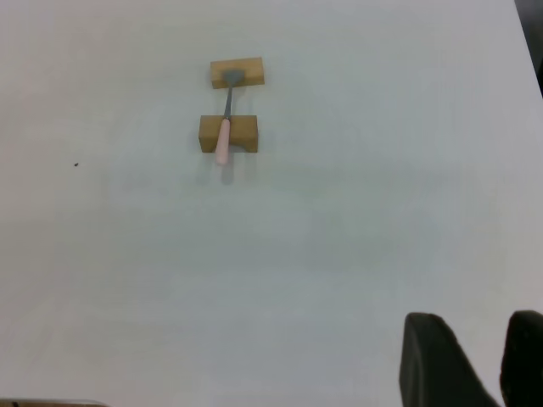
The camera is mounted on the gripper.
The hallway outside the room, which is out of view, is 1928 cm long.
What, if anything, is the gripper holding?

Nothing

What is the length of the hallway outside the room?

1928 cm

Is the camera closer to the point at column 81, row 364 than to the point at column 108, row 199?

yes

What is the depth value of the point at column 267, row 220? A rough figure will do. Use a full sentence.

In camera coordinates, the point at column 267, row 220 has a depth of 21 inches.

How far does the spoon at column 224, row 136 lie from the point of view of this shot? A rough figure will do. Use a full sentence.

From where the picture was taken, the spoon at column 224, row 136 is about 21 inches away.

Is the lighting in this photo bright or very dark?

The lighting is bright, with the pale tabletop clearly visible.

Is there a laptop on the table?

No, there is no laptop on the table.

